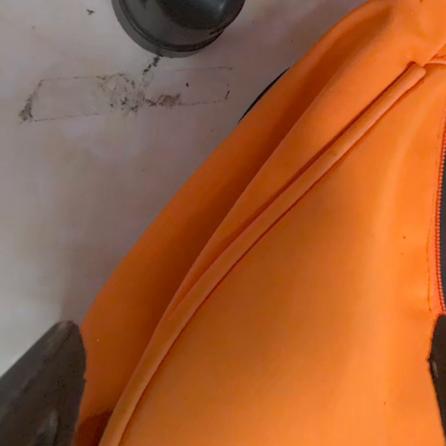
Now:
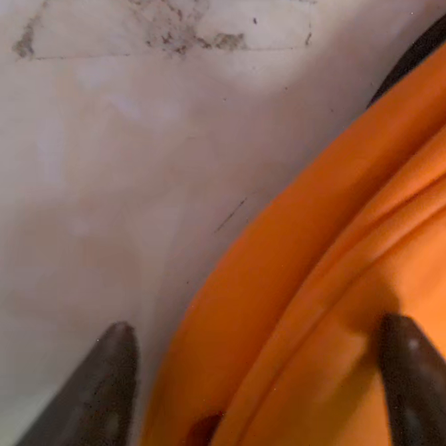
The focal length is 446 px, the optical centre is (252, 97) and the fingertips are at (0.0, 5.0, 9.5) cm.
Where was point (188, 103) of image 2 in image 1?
[140, 145]
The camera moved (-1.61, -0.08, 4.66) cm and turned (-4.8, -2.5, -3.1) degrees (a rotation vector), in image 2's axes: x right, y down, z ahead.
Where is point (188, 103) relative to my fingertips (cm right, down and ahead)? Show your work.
Same point in image 1: (140, 145)
Lens distortion: small
With the camera's turn undone = (140, 145) rotated by (4.8, 2.5, 3.1) degrees = (160, 102)
Shift in x = 160 - 188 = -28 px
Pixels from centre = 160 - 252 = -92 px
Depth = (focal length * move right - pixels from centre * move ahead) / shift = (446 * (-1.61) - (-92) * 4.66) / (-28) = (-718.06 - (-428.72)) / (-28) = -289.34 / (-28) = 10.3 cm
Right of the camera = (x - centre x) * depth / focal length = (188 - 252) * 10.3 / 446 = -1.5 cm
Down from the camera = (y - centre y) * depth / focal length = (103 - 97) * 10.3 / 446 = 0.1 cm
From the fingertips = (right, down, depth) - fingertips = (-1.5, 0.1, 10.3) - (0.0, 5.0, 9.5) = (-1.5, -4.9, 0.8) cm
Between the fingers? no
